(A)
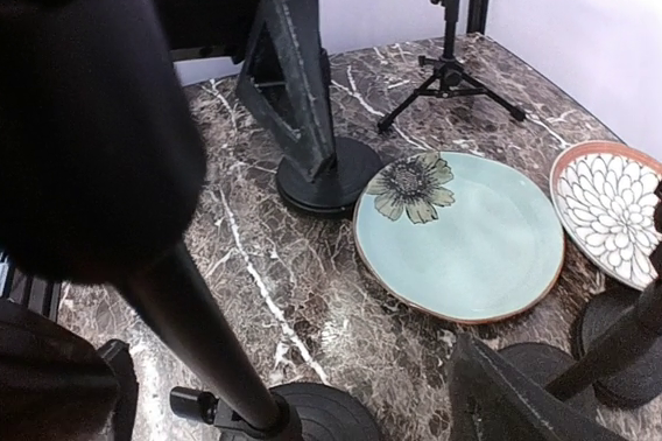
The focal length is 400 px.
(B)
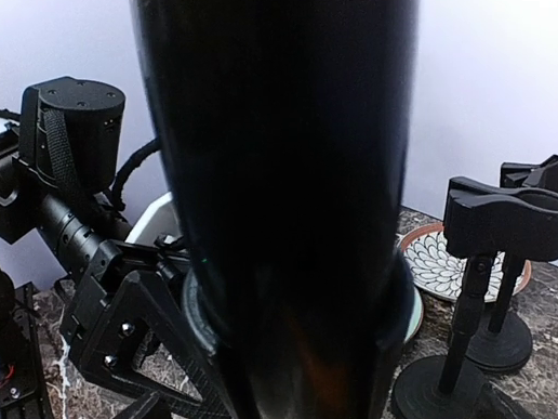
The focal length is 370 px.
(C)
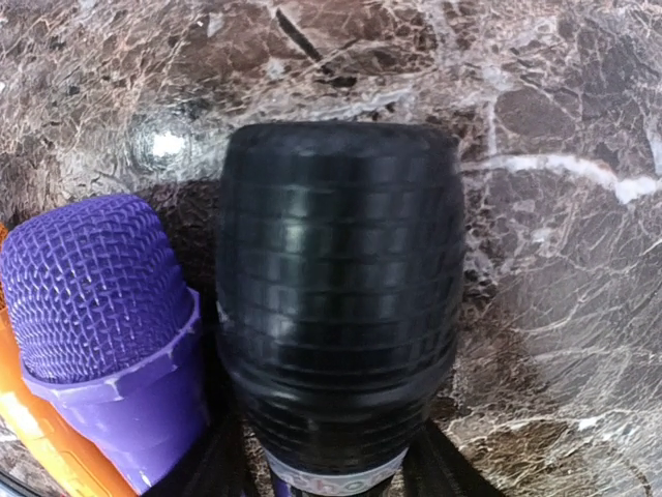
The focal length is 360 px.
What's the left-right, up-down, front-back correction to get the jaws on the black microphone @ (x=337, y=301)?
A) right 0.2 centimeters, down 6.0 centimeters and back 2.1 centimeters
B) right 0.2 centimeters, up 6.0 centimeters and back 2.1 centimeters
B)
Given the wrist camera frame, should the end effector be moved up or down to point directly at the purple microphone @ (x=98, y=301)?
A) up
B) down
A)
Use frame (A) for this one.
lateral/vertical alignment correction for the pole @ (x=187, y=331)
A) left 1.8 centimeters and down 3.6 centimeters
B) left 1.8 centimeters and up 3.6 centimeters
B)
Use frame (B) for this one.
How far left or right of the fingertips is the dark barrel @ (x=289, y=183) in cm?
left 0.5 centimeters
